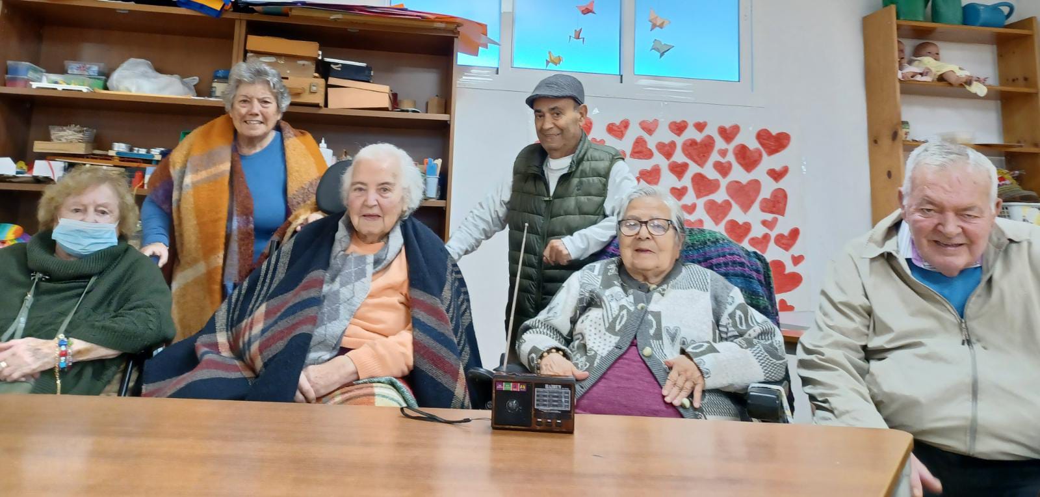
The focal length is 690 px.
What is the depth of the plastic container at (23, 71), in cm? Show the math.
Edge pixels: (6, 65), (45, 72)
Actual size ≈ 18.5 cm
Size in pixels = √((45 − 6)² + (72 − 65)²) = 40 px
Distance from the camera = focal length × actual size / size in pixels = 690 × 18.5 / 40 = 319.1 cm
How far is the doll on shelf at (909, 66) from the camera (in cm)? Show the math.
Edge pixels: (901, 41), (901, 80)
Actual size ≈ 23.3 cm
Size in pixels = 80 − 41 = 39 px
Distance from the camera = focal length × actual size / size in pixels = 690 × 23.3 / 39 = 412.2 cm
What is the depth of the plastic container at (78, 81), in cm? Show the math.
Edge pixels: (44, 79), (105, 83)
Actual size ≈ 29.2 cm
Size in pixels = √((105 − 44)² + (83 − 79)²) = 61 px
Distance from the camera = focal length × actual size / size in pixels = 690 × 29.2 / 61 = 330.3 cm
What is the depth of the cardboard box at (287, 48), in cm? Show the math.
Edge pixels: (245, 44), (320, 51)
Actual size ≈ 35.1 cm
Size in pixels = √((320 − 245)² + (51 − 44)²) = 75 px
Distance from the camera = focal length × actual size / size in pixels = 690 × 35.1 / 75 = 322.9 cm
